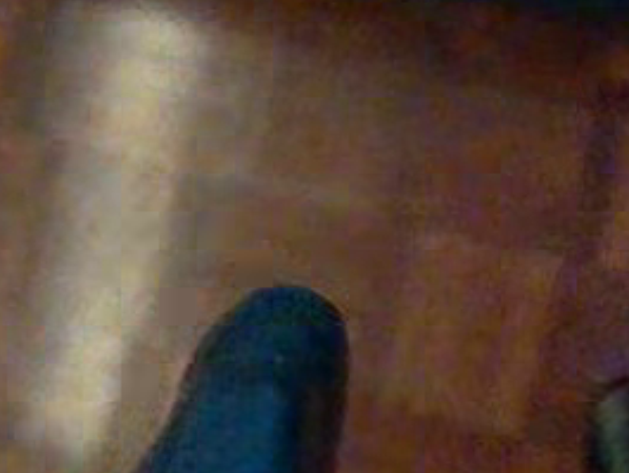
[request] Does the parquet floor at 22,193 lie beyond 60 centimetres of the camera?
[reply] yep
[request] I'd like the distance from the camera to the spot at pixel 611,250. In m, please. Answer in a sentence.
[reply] The z-distance from the camera to the spot at pixel 611,250 is 0.646 metres.
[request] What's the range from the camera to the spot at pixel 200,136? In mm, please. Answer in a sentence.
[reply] The spot at pixel 200,136 is at a depth of 715 millimetres.
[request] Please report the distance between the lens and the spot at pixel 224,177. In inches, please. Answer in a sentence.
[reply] The spot at pixel 224,177 lies at roughly 27.9 inches from the camera.
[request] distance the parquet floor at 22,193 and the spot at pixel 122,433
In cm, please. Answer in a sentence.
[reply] The straight-line distance between the parquet floor at 22,193 and the spot at pixel 122,433 is 19.2 centimetres.
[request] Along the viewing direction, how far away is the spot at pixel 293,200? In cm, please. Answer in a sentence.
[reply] The camera is separated from the spot at pixel 293,200 by 69.5 centimetres.
